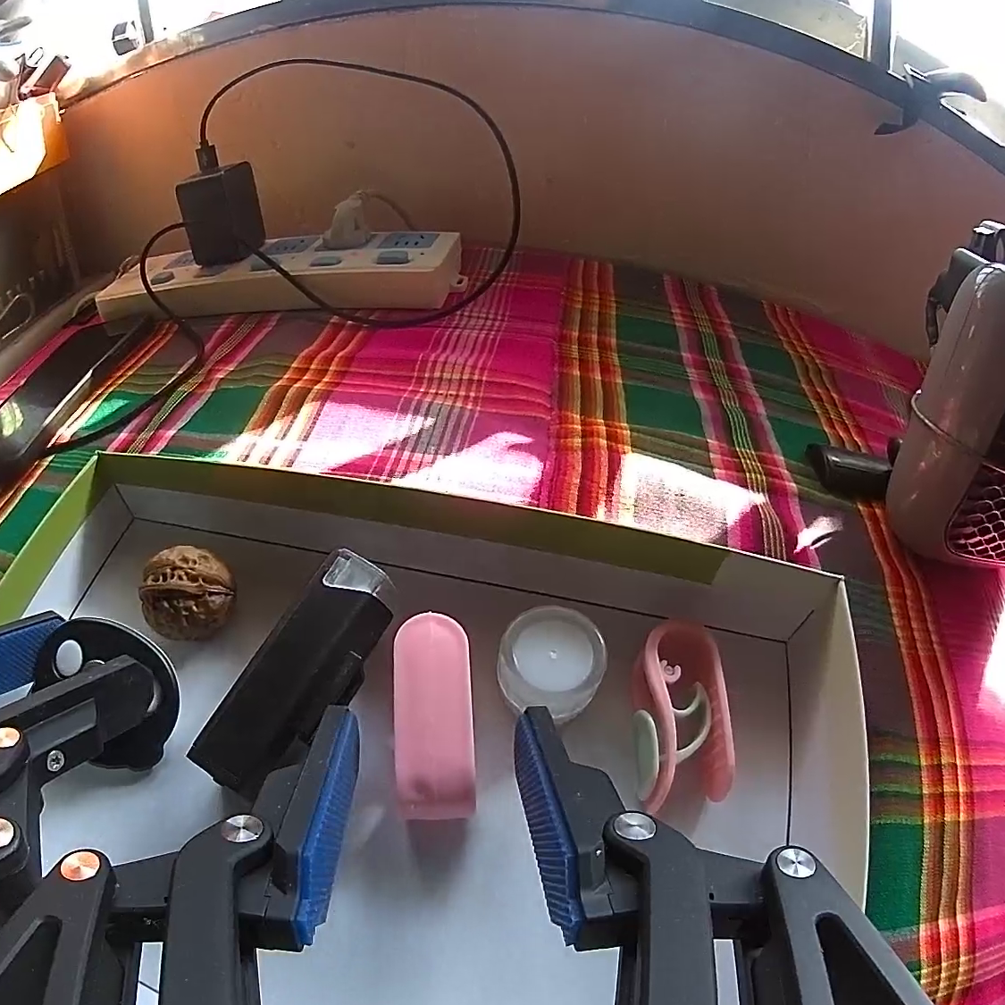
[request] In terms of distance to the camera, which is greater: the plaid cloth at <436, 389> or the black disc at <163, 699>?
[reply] The plaid cloth
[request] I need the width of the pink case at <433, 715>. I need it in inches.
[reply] 0.7 in
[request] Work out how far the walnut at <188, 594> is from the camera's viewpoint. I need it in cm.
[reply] 14.3 cm
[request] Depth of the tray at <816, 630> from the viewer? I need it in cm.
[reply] 12.8 cm
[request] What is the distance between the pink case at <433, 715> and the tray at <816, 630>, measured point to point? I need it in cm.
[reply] 11.0 cm
